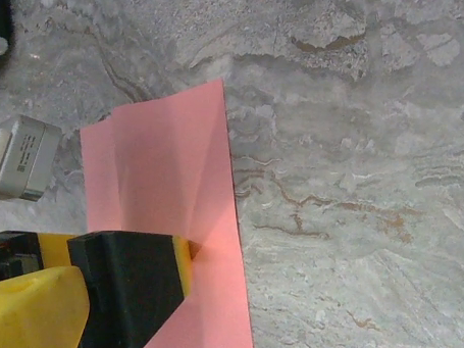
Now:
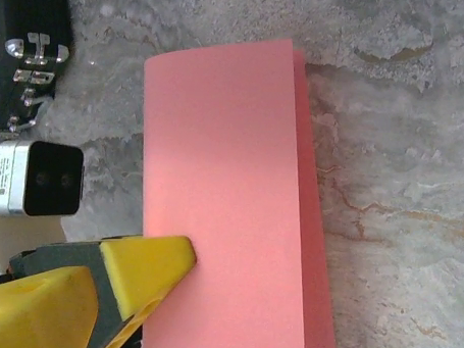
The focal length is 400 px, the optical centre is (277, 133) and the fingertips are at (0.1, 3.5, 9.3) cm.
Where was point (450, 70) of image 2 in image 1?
[382, 59]
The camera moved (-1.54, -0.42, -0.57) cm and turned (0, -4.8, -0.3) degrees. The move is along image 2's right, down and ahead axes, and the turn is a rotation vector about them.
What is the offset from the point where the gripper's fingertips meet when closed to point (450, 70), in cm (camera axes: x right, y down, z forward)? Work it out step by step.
Same point in image 1: (382, 59)
Lens distortion: small
Without the rotation = (382, 59) rotated by (0, 4.8, 0.3) degrees = (419, 58)
Parallax in x = 419 - 450 = -31 px
Pixels from centre = 419 - 277 = 142 px
Depth = (focal length × move right - pixels from centre × move ahead) / parallax = (400 × (-1.54) - 142 × (-0.57)) / (-31) = (-616 - (-80.94)) / (-31) = -535.06 / (-31) = 17.3 cm
Right of the camera = (x - centre x) × depth / focal length = (450 - 277) × 17.3 / 400 = 7.5 cm
Down from the camera = (y - centre y) × depth / focal length = (70 - 133) × 17.3 / 400 = -2.7 cm
From the fingertips = (right, down, depth) - fingertips = (7.5, -2.7, 17.3) - (0.1, 3.5, 9.3) = (7.4, -6.2, 8.0) cm
Between the fingers? no
